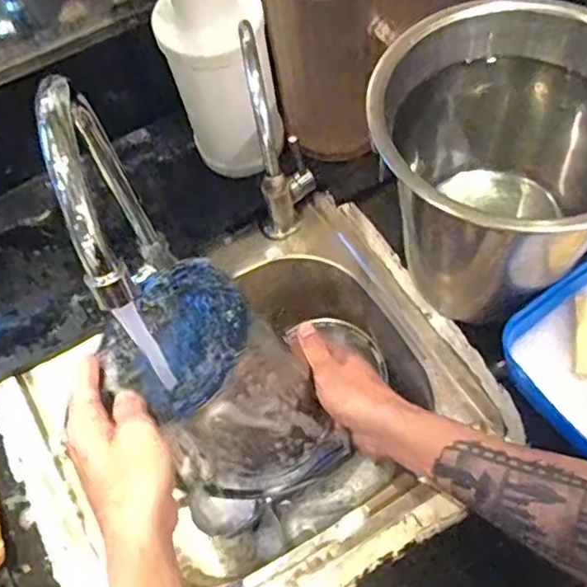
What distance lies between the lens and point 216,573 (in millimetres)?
653

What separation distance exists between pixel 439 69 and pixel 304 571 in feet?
1.35

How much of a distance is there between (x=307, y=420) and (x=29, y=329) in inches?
11.40

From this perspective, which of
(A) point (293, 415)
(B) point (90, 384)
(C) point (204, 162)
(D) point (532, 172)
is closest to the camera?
(B) point (90, 384)

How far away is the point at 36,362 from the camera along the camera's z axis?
0.63m

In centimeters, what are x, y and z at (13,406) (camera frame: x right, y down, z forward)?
(-25.8, 10.7, 61.1)

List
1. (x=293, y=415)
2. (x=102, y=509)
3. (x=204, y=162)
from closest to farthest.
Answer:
(x=102, y=509) < (x=293, y=415) < (x=204, y=162)

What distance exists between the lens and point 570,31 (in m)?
0.49

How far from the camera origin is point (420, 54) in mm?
494

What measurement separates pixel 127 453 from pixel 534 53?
42.2 centimetres

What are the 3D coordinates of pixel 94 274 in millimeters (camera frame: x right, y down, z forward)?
(-110, -9, 368)

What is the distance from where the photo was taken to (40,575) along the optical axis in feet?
1.75

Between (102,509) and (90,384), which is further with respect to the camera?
(90,384)

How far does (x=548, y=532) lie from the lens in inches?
16.81

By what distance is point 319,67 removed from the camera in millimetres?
617

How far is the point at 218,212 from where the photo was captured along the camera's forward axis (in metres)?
0.71

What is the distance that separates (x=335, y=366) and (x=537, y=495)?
189 millimetres

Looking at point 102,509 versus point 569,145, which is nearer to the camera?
point 102,509

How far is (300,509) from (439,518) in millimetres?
187

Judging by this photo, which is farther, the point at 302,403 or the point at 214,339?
the point at 302,403

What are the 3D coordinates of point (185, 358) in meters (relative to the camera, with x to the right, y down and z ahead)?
(-0.078, 0.048, 0.473)

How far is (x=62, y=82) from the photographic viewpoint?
1.353 feet

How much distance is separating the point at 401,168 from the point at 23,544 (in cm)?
43.4
